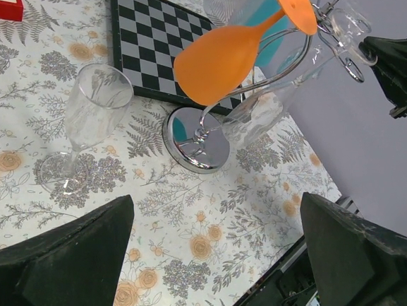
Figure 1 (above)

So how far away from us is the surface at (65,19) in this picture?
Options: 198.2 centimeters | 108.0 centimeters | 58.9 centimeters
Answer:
58.9 centimeters
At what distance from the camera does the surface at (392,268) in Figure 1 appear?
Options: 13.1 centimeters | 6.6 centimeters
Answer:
6.6 centimeters
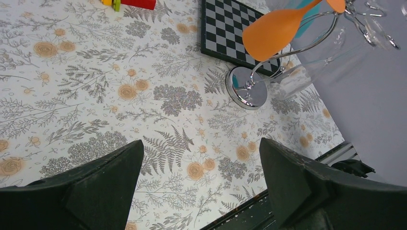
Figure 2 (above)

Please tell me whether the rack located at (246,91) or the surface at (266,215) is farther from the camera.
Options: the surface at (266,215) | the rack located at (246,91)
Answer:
the rack located at (246,91)
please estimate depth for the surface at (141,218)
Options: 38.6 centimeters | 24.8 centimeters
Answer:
38.6 centimeters
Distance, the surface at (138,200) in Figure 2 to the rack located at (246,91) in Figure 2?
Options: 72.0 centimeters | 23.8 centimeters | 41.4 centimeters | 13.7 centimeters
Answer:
41.4 centimeters
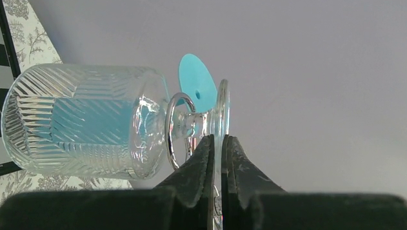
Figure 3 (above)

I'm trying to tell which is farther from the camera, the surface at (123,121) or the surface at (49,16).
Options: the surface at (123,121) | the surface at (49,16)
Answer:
the surface at (49,16)
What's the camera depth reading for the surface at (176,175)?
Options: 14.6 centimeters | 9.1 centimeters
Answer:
9.1 centimeters
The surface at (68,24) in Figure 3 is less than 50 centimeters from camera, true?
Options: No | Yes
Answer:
No
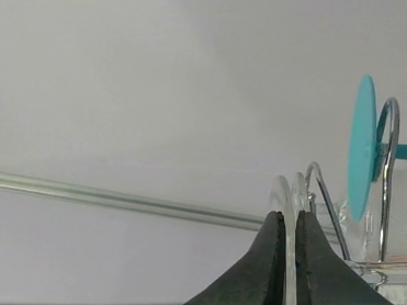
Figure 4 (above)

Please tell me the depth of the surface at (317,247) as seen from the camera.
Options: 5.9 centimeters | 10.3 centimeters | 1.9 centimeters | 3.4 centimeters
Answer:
10.3 centimeters
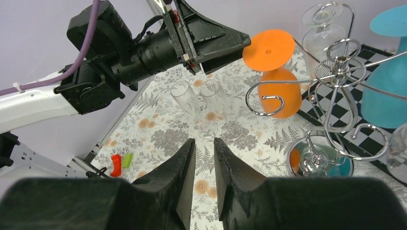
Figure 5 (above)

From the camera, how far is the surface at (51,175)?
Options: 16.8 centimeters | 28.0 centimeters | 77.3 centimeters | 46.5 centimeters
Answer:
46.5 centimeters
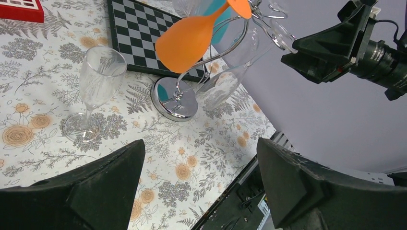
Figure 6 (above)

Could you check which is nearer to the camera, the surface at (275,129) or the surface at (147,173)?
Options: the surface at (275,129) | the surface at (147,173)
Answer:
the surface at (147,173)
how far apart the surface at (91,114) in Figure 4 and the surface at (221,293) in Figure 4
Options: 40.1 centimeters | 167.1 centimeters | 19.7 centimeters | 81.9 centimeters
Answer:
81.9 centimeters
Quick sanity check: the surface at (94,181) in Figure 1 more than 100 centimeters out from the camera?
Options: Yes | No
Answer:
No
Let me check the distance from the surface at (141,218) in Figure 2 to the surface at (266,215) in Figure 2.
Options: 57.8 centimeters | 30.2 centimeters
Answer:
30.2 centimeters
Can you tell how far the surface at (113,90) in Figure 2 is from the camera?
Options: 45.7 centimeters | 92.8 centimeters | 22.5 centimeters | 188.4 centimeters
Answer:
45.7 centimeters
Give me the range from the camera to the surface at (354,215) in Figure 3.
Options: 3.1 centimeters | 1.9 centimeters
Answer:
3.1 centimeters
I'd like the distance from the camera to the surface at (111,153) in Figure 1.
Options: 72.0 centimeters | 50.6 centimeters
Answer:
50.6 centimeters
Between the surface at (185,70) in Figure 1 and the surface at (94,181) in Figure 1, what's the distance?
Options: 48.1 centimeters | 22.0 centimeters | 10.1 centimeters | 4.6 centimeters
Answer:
22.0 centimeters
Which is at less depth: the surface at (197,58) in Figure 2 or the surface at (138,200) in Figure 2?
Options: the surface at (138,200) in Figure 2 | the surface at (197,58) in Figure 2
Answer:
the surface at (138,200) in Figure 2
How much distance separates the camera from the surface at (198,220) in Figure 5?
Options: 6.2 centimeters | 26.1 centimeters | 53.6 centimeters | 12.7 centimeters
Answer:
53.6 centimeters
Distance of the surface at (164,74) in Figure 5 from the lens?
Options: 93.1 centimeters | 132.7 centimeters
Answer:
93.1 centimeters
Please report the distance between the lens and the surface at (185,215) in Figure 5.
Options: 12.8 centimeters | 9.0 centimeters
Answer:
9.0 centimeters
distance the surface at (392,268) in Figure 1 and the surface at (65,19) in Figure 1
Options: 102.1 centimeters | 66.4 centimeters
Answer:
66.4 centimeters
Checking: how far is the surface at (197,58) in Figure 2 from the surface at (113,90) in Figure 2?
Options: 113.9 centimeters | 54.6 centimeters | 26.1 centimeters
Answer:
26.1 centimeters
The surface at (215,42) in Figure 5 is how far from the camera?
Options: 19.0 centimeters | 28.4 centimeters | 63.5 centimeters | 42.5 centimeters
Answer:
28.4 centimeters
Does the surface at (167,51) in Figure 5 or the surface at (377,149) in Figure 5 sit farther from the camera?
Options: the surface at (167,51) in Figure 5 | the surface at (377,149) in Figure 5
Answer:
the surface at (377,149) in Figure 5
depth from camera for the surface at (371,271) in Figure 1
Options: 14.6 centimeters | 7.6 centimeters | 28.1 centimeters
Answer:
7.6 centimeters
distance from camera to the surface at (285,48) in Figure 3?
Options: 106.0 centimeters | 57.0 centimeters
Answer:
57.0 centimeters
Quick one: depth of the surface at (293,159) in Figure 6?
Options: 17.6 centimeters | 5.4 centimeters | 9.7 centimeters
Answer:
9.7 centimeters
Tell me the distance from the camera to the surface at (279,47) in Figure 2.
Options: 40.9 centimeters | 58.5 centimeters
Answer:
40.9 centimeters
